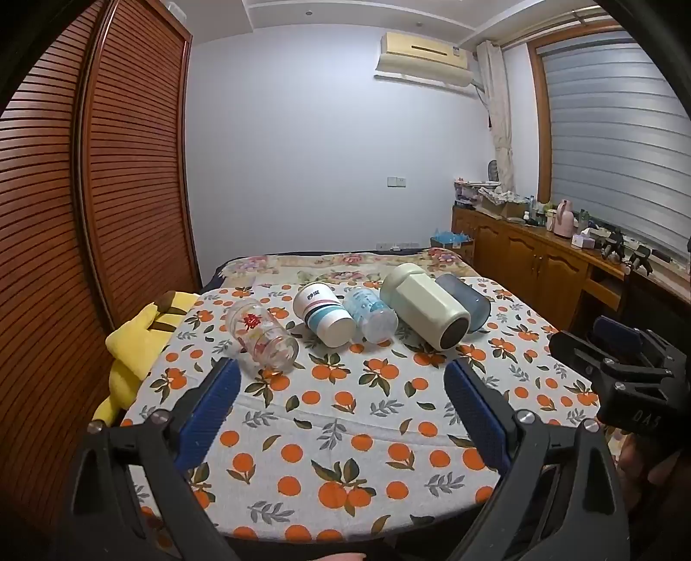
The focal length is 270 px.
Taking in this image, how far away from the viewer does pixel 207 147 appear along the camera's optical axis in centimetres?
182.4

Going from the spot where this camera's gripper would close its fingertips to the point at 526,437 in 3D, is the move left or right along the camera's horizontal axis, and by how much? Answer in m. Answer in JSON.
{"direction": "right", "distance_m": 0.053}

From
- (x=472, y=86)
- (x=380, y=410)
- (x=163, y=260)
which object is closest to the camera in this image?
(x=380, y=410)

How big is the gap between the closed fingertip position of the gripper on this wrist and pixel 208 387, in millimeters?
68

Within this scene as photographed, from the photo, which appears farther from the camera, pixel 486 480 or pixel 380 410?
pixel 380 410

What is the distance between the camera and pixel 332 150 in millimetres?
2027

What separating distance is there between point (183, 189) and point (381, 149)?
1.66 meters

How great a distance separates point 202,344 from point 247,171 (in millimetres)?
2027

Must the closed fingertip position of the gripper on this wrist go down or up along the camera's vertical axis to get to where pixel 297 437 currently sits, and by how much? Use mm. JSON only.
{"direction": "down", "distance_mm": 114}

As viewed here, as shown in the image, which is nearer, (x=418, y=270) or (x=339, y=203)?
(x=418, y=270)

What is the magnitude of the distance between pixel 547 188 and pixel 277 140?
226.4 centimetres

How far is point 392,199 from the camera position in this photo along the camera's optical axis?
7.459 feet

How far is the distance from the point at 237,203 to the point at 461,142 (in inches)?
85.25

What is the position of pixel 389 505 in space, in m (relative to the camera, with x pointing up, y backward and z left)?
(-0.180, -0.162, -0.038)

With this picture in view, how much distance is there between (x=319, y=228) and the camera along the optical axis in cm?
228.3

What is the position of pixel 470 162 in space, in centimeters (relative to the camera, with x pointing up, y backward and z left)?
(123.4, -220.7, -125.7)

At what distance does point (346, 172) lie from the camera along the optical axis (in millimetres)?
2124

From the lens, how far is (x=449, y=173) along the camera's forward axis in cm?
223.2

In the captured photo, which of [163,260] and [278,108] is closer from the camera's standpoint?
[163,260]

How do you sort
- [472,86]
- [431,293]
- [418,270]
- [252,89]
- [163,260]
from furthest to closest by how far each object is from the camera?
[472,86] → [252,89] → [163,260] → [418,270] → [431,293]

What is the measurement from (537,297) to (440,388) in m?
1.56

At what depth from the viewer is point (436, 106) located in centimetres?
194.9

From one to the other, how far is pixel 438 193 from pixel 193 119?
92.39 inches

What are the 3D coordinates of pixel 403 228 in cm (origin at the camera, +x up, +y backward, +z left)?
(54.2, -239.9, -55.2)

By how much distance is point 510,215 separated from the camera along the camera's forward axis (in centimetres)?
164.6

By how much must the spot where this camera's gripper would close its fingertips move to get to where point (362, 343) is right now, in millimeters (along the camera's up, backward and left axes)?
(-47, -248, -27)

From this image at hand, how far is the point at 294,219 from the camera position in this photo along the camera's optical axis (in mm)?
2219
